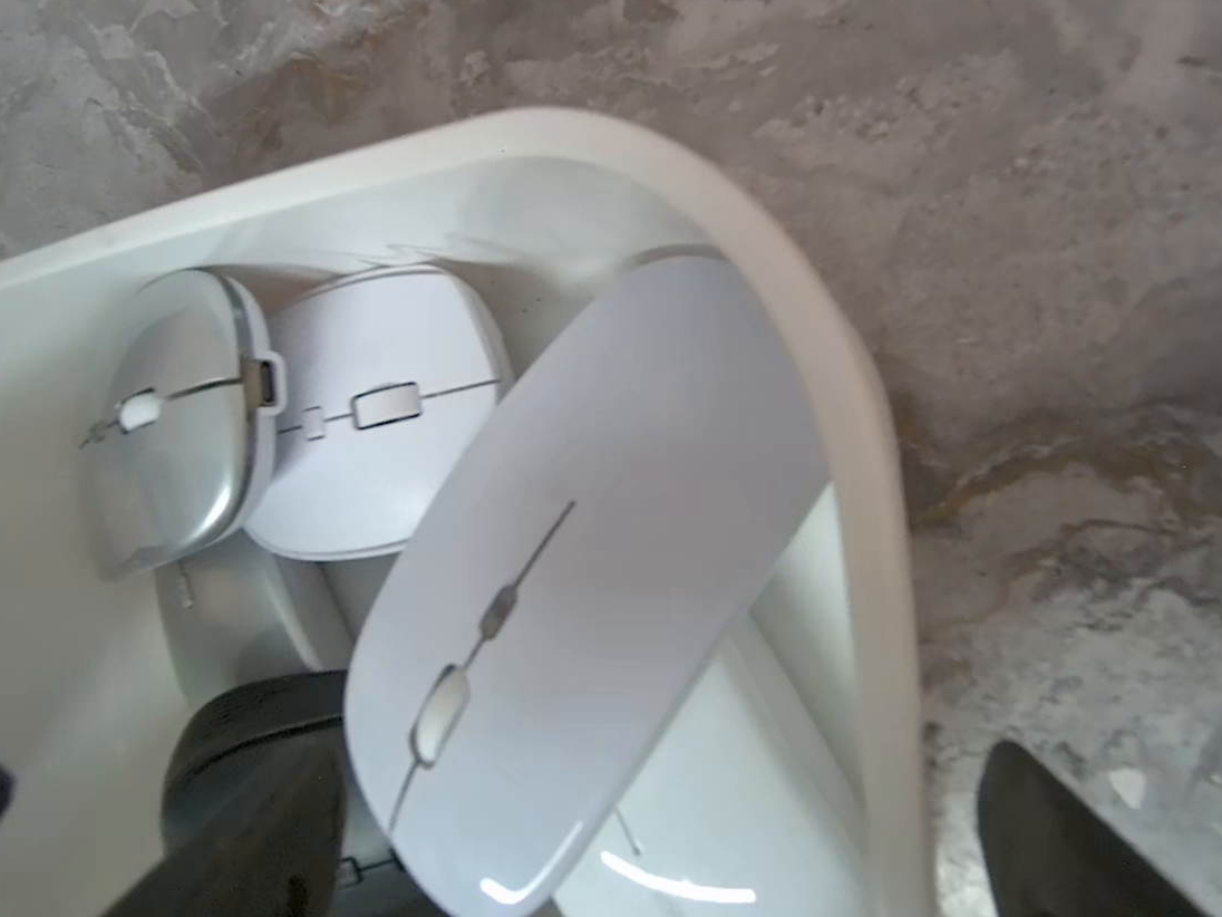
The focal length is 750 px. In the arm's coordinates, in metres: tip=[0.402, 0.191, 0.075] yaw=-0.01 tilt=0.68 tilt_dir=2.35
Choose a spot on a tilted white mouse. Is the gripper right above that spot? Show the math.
Tilted white mouse: at (593, 576)
Spot straight below the gripper: (817, 627)
Offset right in the image ≈ -0.020 m
Offset up in the image ≈ 0.019 m
Image right, in the arm's axes = (cos(yaw), sin(yaw)) = (cos(-0.01), sin(-0.01)) = (1.000, -0.010)
Image up, in the arm's axes = (-sin(yaw), cos(yaw)) = (0.010, 1.000)
Move = offset right × image right + offset up × image up = -0.020 × (1.000, -0.010) + 0.019 × (0.010, 1.000) = (-0.020, 0.019) m
Goal = tip + move = (0.402, 0.191) + (-0.020, 0.019) = (0.382, 0.210) m
Length of the move = √((-0.020)² + 0.019²) = 0.028 m
Lined up (within 0.02 m)? 0.028 ≥ 0.02, so no
